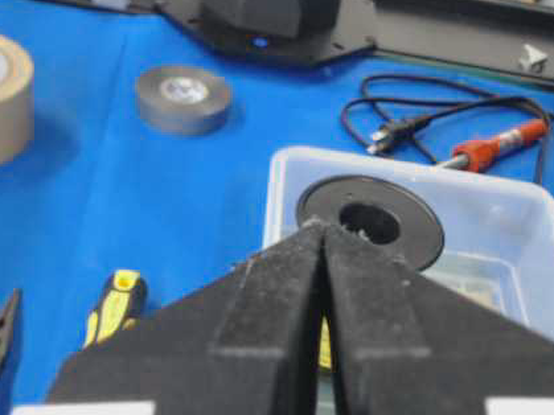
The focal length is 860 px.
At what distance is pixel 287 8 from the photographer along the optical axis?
72.5 centimetres

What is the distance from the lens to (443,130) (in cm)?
69.4

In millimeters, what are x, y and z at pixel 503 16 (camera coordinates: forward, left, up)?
(881, -234, 198)

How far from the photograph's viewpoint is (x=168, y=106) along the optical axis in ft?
2.045

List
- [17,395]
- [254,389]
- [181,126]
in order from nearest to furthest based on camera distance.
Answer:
[254,389] < [17,395] < [181,126]

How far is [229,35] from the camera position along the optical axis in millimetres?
728

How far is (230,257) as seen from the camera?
53.5cm

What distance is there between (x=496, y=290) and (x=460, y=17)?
0.422 m

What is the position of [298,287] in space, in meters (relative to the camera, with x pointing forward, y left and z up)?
(0.119, -0.003, -0.011)

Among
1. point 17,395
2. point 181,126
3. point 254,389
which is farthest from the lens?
point 181,126

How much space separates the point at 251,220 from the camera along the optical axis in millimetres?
566

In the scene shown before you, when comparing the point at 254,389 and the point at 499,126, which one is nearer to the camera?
the point at 254,389

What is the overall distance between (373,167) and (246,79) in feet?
0.762

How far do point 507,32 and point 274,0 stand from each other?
0.904 ft

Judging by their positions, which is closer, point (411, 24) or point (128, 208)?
point (128, 208)

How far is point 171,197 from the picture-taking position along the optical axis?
1.874 ft

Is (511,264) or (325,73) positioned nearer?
(511,264)

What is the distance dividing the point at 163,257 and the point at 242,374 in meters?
0.441

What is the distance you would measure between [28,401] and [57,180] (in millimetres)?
180

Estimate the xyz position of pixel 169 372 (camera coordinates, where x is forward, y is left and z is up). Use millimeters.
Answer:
(94, 12, -18)

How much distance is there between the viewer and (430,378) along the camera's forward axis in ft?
0.296

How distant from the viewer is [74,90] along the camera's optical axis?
0.656 metres

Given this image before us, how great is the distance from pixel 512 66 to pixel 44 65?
1.384 ft
